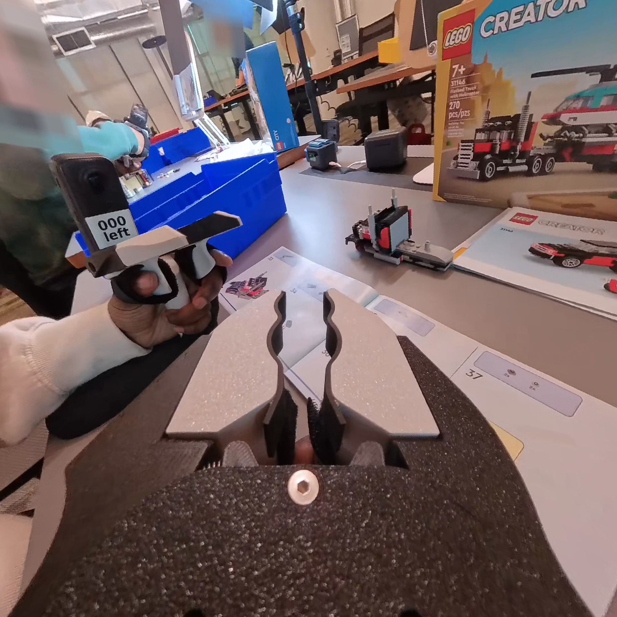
The z-distance from the camera to the point at (558, 290) is 21 cm.
The straight-line distance between the white hoodie sleeve at pixel (50, 360) and the point at (308, 178) is 58 cm.
Checking the point at (4, 572) against the white hoodie sleeve at pixel (50, 360), the one with less depth is the point at (4, 572).
Of the point at (337, 422) and the point at (140, 575), the camera is farther from the point at (337, 422).
In this image, the depth of the point at (179, 147) is roughly 140 cm.
Of the point at (308, 178) and the point at (119, 274), the lower depth value goes to the point at (119, 274).
The distance of the point at (140, 575) from the point at (119, 274) is about 21 cm.
